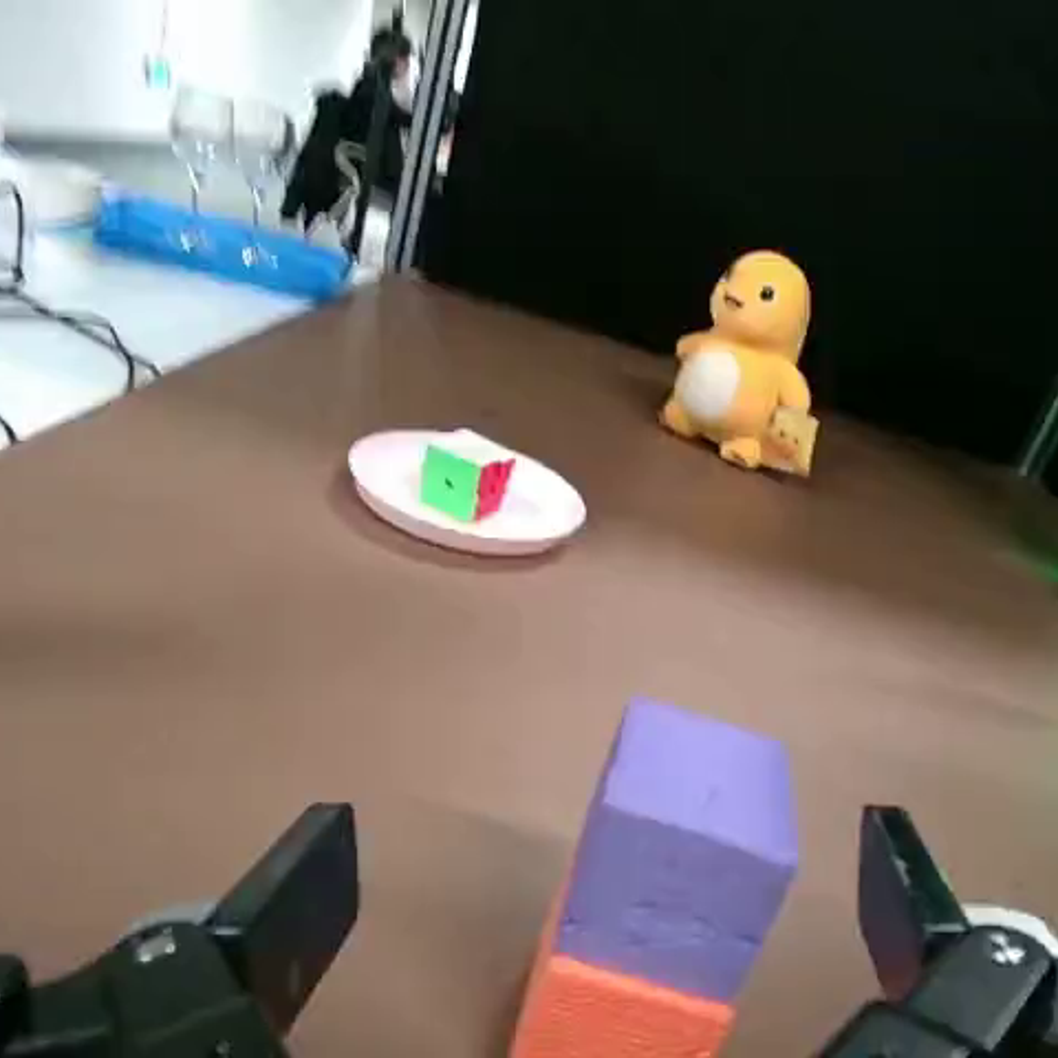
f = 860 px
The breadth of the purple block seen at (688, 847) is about 6.0 cm.
